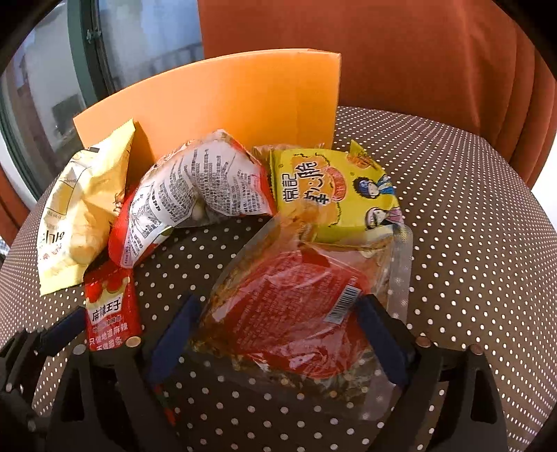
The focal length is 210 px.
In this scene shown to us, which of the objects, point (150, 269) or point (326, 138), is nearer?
point (150, 269)

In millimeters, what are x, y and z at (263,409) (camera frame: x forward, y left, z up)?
(80, 7, -84)

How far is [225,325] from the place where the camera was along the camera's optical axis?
0.097 metres

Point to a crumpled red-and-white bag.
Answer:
(195, 188)

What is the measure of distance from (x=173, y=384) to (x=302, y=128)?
20.4 cm

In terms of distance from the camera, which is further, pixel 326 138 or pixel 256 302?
pixel 326 138

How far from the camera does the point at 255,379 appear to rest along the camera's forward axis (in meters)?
0.090

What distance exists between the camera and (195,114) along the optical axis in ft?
0.492

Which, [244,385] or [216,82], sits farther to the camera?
[216,82]

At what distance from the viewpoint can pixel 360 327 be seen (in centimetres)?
9.2

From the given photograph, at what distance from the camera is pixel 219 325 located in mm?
97

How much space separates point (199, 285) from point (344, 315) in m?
0.087

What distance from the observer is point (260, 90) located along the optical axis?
0.136 meters

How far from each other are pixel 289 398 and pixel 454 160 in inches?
13.73

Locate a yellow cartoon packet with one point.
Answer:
(331, 188)

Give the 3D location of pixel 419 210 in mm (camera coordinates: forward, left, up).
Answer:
(158, -125, 24)

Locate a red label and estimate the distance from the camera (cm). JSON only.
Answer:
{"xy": [289, 306], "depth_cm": 9.7}

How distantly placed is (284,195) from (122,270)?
0.136 meters

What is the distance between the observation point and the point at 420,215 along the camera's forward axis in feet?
0.505

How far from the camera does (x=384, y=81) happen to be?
28.9cm

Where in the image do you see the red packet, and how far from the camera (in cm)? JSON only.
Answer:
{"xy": [111, 313], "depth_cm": 11.0}
